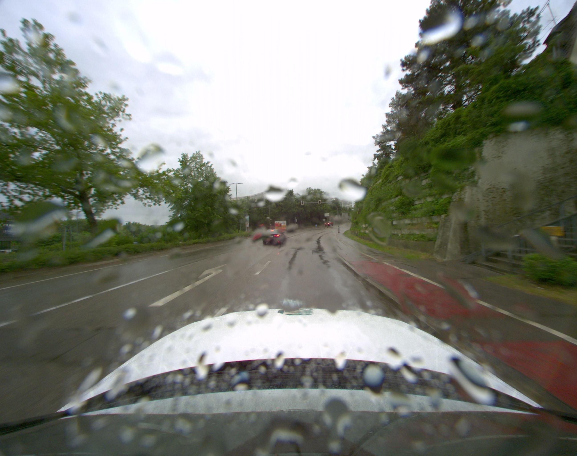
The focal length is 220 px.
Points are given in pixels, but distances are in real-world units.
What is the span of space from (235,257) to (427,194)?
10.5 meters

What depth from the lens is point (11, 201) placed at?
11069 mm

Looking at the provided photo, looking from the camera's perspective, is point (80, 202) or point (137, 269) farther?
point (80, 202)

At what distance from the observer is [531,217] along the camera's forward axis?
7.78m

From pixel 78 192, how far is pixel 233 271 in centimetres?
1169

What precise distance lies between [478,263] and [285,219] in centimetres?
7195

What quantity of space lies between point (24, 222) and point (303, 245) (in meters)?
17.1

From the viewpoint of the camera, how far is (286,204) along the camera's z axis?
68.0 metres

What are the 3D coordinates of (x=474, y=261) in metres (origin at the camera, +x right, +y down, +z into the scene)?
(6.24, 1.17, 7.39)

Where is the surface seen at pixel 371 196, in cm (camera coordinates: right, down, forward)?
(776, -293, 2124)

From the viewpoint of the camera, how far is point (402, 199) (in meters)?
13.4

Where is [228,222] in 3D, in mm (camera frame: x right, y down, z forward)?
(-8604, -561, 28988)

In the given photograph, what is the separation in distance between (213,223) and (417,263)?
18.9m

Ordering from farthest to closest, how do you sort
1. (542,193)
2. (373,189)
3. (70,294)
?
(373,189), (542,193), (70,294)

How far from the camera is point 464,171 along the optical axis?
364 inches

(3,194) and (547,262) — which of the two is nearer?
(547,262)

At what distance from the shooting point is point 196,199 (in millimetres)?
23323

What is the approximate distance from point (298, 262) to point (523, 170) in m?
9.21

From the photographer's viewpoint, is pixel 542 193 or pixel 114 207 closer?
pixel 542 193

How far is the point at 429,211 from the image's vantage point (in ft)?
33.4

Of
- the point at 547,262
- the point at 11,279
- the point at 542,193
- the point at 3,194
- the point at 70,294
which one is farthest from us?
the point at 3,194

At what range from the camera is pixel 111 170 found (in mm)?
9821

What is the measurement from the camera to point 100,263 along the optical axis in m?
9.89
